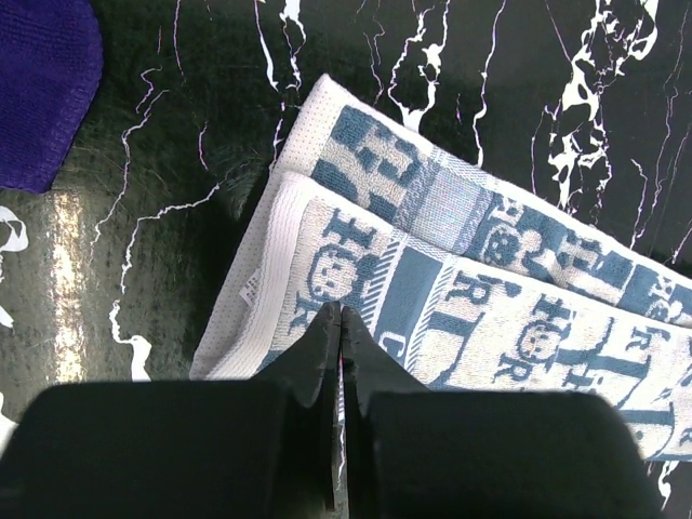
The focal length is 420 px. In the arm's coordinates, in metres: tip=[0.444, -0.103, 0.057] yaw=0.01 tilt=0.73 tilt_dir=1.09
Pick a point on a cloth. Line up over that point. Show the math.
Cloth: pixel (467, 323)
Spot straight below the gripper: (309, 289)
Error right in the image: about 0.086 m
Error up in the image: about -0.027 m
Image right, in the arm's axes = (cos(yaw), sin(yaw)) = (cos(0.01), sin(0.01)) = (1.000, 0.010)
Image up, in the arm's axes = (-sin(yaw), cos(yaw)) = (-0.010, 1.000)
Move = error right * image right + error up * image up = 0.086 * (1.000, 0.010) + (-0.027) * (-0.010, 1.000) = (0.086, -0.026) m
Goal = tip + move = (0.444, -0.103) + (0.086, -0.026) = (0.530, -0.129) m
Length of the move = sqrt(0.086^2 + (-0.026)^2) = 0.090 m
Lined up already (within 0.02 m)? 0.090 >= 0.02, so no
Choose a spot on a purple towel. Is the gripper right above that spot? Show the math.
Purple towel: pixel (51, 54)
Spot straight below the gripper: (309, 289)
Error right in the image: about -0.082 m
Error up in the image: about 0.084 m
Image right, in the arm's axes = (cos(yaw), sin(yaw)) = (cos(0.01), sin(0.01)) = (1.000, 0.010)
Image up, in the arm's axes = (-sin(yaw), cos(yaw)) = (-0.010, 1.000)
Move = error right * image right + error up * image up = -0.082 * (1.000, 0.010) + 0.084 * (-0.010, 1.000) = (-0.083, 0.083) m
Goal = tip + move = (0.444, -0.103) + (-0.083, 0.083) = (0.361, -0.020) m
Length of the move = sqrt((-0.083)^2 + 0.083^2) = 0.117 m
Lined up (within 0.02 m)? 0.117 >= 0.02, so no
